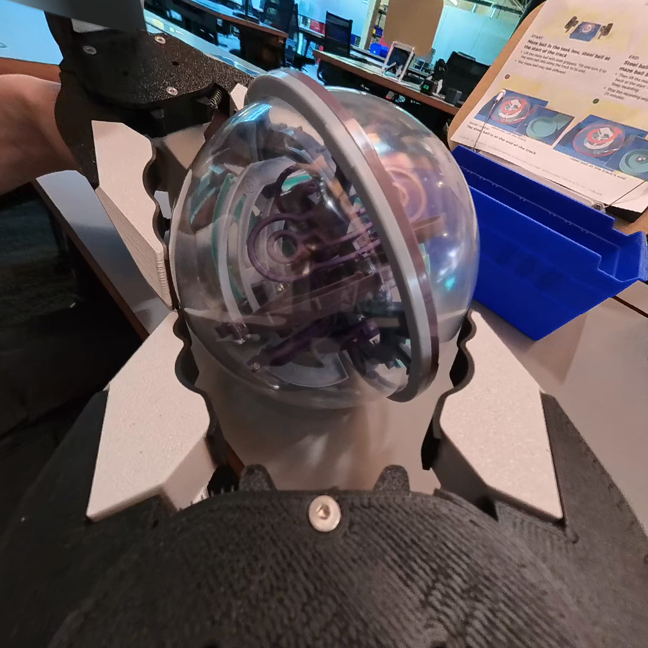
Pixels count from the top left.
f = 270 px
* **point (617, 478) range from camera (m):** 0.210
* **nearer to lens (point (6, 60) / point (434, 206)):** point (434, 206)
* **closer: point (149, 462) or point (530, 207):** point (149, 462)
